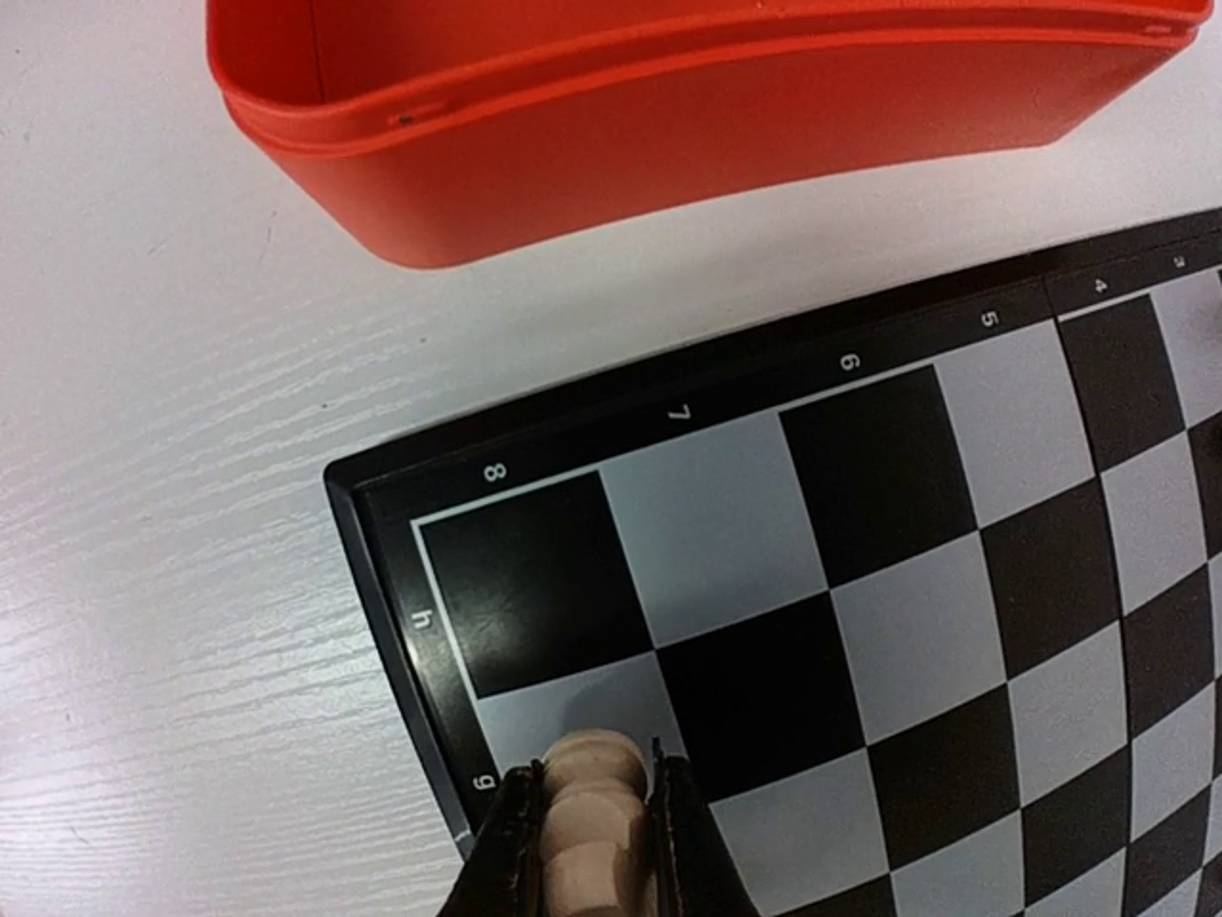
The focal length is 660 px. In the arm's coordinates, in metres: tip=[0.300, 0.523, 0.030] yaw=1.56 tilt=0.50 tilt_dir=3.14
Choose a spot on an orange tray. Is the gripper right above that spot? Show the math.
Orange tray: at (461, 132)
Spot straight below the gripper: (593, 793)
Gap right in the picture ≈ -0.015 m
Gap up in the picture ≈ 0.093 m
Picture right, in the arm's axes = (cos(yaw), sin(yaw)) = (cos(1.56), sin(1.56)) = (0.011, 1.000)
Picture up, in the arm's axes = (-sin(yaw), cos(yaw)) = (-1.000, 0.011)
Move = gap right × picture right + gap up × picture up = -0.015 × (0.011, 1.000) + 0.093 × (-1.000, 0.011) = (-0.093, -0.014) m
Target = tip + move = (0.300, 0.523) + (-0.093, -0.014) = (0.207, 0.509) m
Length of the move = √((-0.093)² + (-0.014)²) = 0.094 m
Lined up (within 0.02 m)? 0.094 ≥ 0.02, so no
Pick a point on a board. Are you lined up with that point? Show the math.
Board: at (875, 553)
Spot straight below the gripper: (593, 793)
Gap right in the picture ≈ 0.050 m
Gap up in the picture ≈ 0.036 m
Picture right, in the arm's axes = (cos(yaw), sin(yaw)) = (cos(1.56), sin(1.56)) = (0.011, 1.000)
Picture up, in the arm's axes = (-sin(yaw), cos(yaw)) = (-1.000, 0.011)
Move = gap right × picture right + gap up × picture up = 0.050 × (0.011, 1.000) + 0.036 × (-1.000, 0.011) = (-0.035, 0.050) m
Target = tip + move = (0.300, 0.523) + (-0.035, 0.050) = (0.265, 0.573) m
Length of the move = √((-0.035)² + 0.050²) = 0.061 m
Lined up (within 0.02 m)? 0.061 ≥ 0.02, so no
